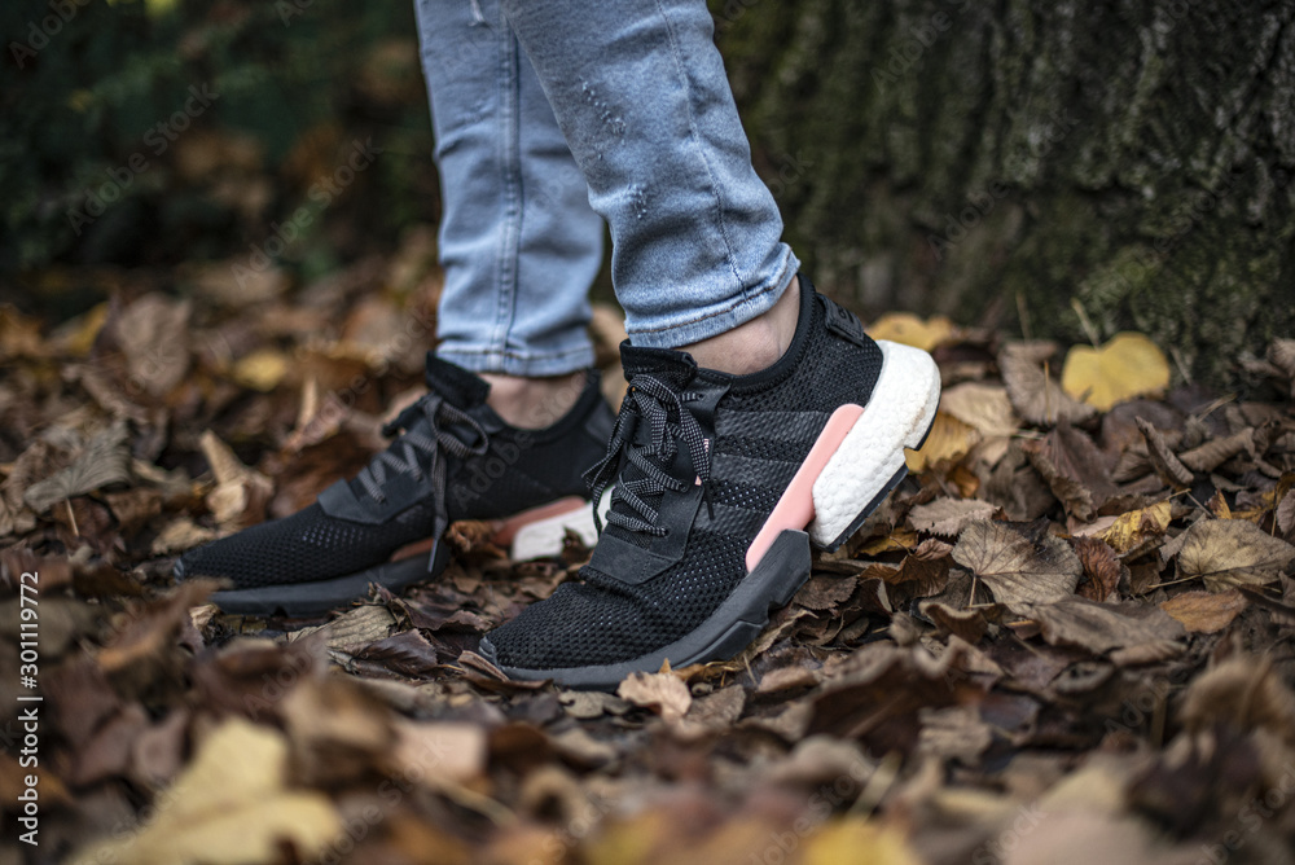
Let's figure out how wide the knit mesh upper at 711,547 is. Roughly 10.7 cm
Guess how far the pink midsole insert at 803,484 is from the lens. Roughly 48.9 cm
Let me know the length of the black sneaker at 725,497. Roughly 26.4 cm
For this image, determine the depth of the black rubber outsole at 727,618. Roughly 46.3 cm
